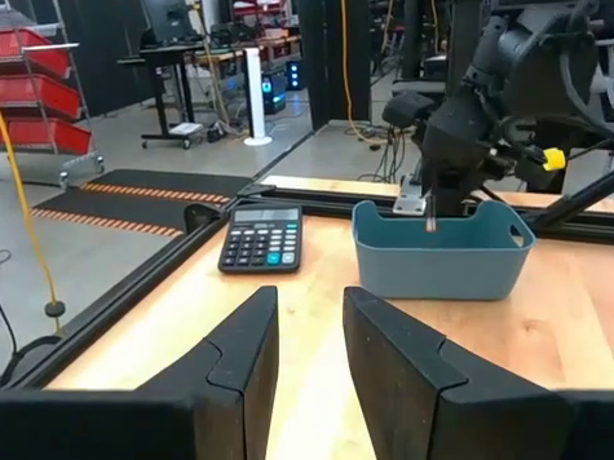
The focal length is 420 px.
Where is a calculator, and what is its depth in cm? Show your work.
Pixel: (264, 240)
Edge pixels: (226, 239), (301, 239)
Apparent size = 301 − 226 = 75 px
True size ≈ 11.6 cm
Distance from the camera = focal length × true size / apparent size = 420 × 11.6 / 75 = 65.0 cm
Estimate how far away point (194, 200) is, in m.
3.219
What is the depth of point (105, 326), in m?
0.512
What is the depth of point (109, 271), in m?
2.364
